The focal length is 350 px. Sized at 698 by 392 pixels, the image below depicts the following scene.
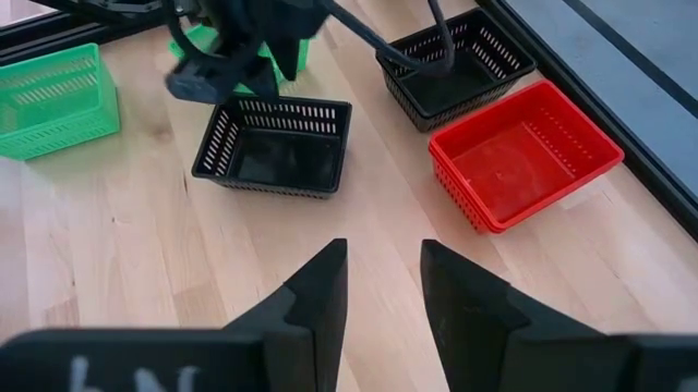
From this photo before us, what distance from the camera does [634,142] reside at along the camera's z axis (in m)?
0.409

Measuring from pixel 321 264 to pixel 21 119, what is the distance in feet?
1.913

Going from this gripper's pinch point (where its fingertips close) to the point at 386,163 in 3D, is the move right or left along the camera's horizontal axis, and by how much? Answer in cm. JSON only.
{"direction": "right", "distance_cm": 3.7}

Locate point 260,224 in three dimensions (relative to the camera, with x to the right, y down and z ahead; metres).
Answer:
(-0.097, 0.033, 0.397)

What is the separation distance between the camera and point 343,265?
86 millimetres

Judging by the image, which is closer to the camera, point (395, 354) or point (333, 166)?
point (395, 354)

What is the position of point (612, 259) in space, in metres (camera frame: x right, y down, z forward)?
(0.274, 0.066, 0.363)

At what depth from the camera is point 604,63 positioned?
1507mm

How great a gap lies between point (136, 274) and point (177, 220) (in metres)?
0.070

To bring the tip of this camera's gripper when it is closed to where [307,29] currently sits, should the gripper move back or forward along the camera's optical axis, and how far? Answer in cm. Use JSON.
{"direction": "forward", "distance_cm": 18.6}

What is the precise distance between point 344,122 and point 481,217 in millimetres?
186

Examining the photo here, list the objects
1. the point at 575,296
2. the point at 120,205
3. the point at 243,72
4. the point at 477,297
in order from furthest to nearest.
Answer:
the point at 120,205, the point at 575,296, the point at 243,72, the point at 477,297

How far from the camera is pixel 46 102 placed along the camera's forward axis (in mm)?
474

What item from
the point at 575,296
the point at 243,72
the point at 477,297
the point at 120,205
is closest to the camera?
the point at 477,297

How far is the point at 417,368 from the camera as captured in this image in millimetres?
326

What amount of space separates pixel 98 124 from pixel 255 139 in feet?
0.628

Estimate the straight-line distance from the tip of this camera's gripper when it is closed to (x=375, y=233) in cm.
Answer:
27.9

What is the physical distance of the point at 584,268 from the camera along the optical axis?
0.360m

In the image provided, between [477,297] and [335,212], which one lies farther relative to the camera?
[335,212]

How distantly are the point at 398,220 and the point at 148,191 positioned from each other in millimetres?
296

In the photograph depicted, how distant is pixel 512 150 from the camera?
0.410m

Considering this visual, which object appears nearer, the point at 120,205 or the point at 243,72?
the point at 243,72

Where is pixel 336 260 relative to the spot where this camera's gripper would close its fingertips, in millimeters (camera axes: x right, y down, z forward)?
(-13, -2, -22)

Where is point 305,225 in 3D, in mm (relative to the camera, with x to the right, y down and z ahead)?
(-45, 34, 394)

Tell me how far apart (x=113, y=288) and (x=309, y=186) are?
23.3cm

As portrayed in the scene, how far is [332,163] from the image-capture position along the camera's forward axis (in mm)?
424

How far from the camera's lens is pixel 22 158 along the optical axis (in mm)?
434
